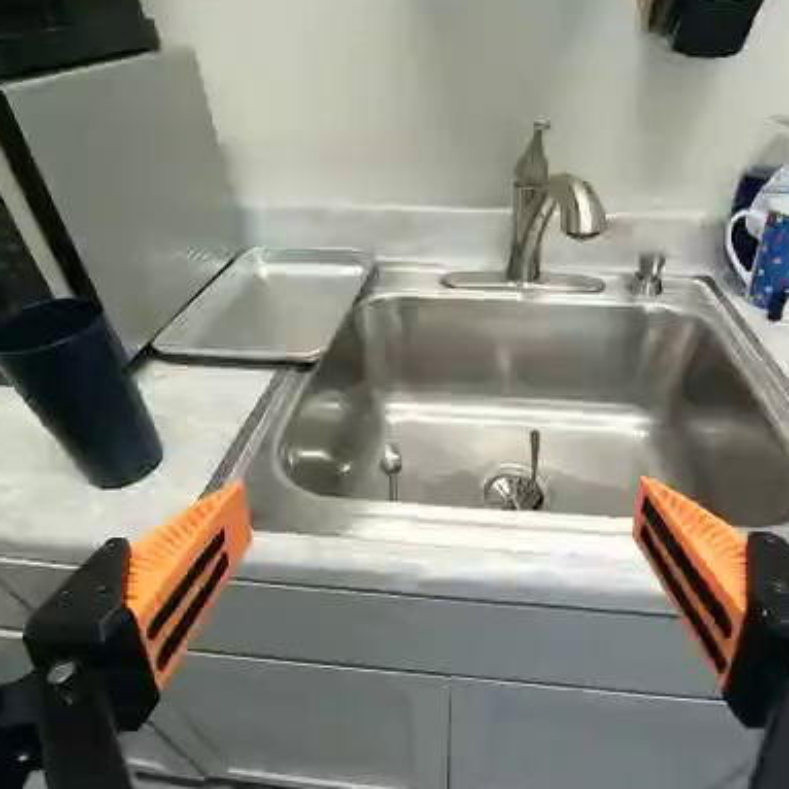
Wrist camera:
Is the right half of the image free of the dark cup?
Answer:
yes
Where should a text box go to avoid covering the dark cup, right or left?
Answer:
right
